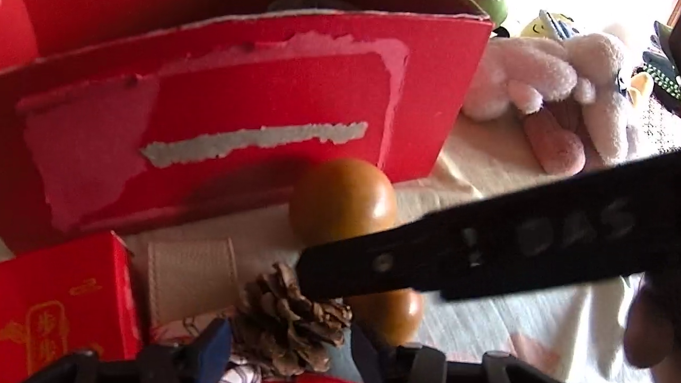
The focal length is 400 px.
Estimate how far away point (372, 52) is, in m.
0.17
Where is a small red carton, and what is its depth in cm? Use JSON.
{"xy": [56, 301], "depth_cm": 15.7}
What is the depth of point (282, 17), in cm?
14.5
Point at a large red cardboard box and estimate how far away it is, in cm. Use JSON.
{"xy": [126, 86], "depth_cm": 14.7}
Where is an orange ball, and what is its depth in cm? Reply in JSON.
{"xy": [344, 198], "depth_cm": 19.2}
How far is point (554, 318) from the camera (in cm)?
22.0
